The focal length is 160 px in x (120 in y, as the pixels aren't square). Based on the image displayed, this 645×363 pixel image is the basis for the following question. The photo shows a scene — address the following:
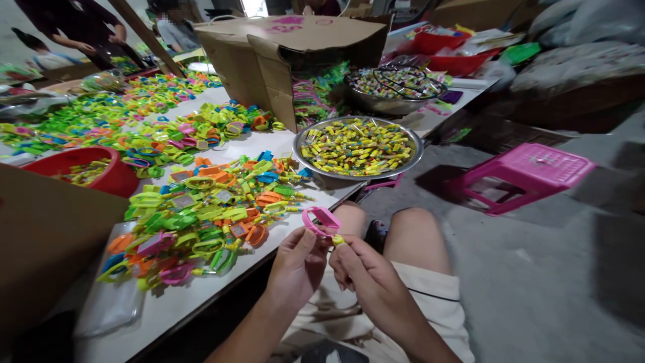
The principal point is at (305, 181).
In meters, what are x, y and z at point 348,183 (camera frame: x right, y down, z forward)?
(0.125, 0.009, 0.454)

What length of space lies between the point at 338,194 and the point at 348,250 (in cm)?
26.4

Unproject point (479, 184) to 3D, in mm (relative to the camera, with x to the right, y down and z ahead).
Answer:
(1171, 32, 1055)

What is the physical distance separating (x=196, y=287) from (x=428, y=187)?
51.58 inches

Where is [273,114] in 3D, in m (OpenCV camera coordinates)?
(-0.134, -0.377, 0.666)

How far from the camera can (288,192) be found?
0.408 metres

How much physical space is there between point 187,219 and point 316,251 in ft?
0.970

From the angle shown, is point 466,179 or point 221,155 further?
point 466,179

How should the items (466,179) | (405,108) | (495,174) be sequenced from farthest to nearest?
(466,179)
(495,174)
(405,108)

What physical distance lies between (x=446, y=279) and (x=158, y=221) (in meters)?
0.577

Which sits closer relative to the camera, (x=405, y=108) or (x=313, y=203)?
(x=313, y=203)

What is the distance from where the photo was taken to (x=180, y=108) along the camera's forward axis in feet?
3.059

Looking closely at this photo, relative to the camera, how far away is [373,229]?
2.866 ft

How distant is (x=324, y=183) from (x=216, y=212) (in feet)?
0.952

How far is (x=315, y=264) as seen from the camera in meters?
0.239

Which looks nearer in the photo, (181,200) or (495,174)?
(181,200)

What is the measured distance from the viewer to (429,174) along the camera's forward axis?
111.6 cm

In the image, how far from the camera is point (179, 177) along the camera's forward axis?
0.423 meters

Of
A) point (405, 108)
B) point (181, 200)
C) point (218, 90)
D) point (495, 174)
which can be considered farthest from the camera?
point (218, 90)

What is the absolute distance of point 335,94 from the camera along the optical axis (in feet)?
2.241

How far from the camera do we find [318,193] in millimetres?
440

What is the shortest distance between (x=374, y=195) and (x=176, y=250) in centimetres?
99.9

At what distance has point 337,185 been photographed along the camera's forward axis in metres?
0.453
